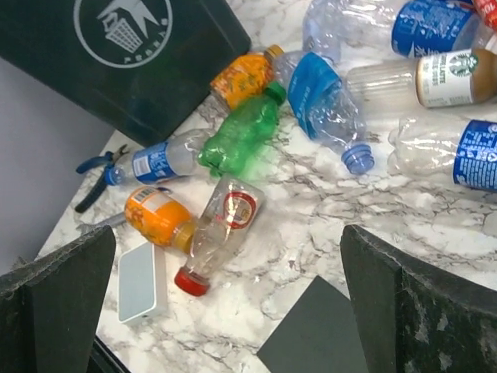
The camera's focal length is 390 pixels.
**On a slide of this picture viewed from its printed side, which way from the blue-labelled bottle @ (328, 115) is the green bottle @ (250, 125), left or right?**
left

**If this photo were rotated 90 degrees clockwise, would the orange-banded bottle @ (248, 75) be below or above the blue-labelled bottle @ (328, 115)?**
above

